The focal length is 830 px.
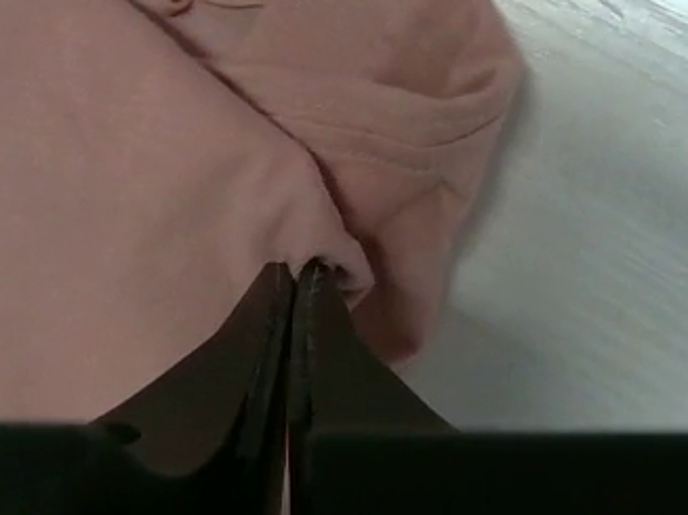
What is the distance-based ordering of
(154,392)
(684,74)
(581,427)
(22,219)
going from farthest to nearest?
(22,219), (581,427), (684,74), (154,392)

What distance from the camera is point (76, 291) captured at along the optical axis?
192 millimetres

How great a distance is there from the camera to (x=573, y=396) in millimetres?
170

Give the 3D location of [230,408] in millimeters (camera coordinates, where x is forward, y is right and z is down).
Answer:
(84, -11, 15)

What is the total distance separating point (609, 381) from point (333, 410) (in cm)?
10.0

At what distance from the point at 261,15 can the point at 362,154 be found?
0.117 feet

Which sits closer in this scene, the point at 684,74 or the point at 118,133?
the point at 684,74

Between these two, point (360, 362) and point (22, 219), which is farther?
point (22, 219)

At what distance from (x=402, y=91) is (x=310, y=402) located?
87mm

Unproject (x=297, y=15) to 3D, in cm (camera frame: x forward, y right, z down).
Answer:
(16.3, -0.9, -4.9)

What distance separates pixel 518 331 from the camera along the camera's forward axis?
17.0 centimetres

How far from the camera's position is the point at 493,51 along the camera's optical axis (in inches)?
6.07

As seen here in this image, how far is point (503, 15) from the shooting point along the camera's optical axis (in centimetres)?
15.6

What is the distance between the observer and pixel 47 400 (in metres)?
0.202

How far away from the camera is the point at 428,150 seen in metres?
0.160

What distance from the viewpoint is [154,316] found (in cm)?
18.7

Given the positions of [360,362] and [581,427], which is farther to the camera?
[581,427]

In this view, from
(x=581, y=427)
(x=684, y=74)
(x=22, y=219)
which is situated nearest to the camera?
(x=684, y=74)

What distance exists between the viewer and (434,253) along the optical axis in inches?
6.60

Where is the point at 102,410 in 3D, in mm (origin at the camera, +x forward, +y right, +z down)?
(198, -58, 36)

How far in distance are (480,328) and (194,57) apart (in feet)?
0.274
